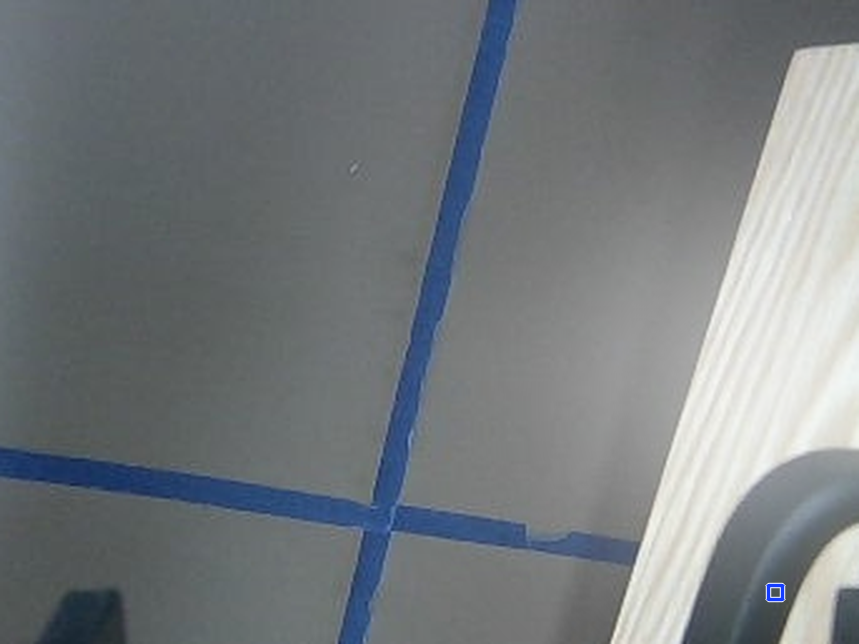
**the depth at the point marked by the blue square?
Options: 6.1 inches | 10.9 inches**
6.1 inches

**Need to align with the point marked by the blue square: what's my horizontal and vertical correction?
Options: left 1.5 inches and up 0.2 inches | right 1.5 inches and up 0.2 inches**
right 1.5 inches and up 0.2 inches

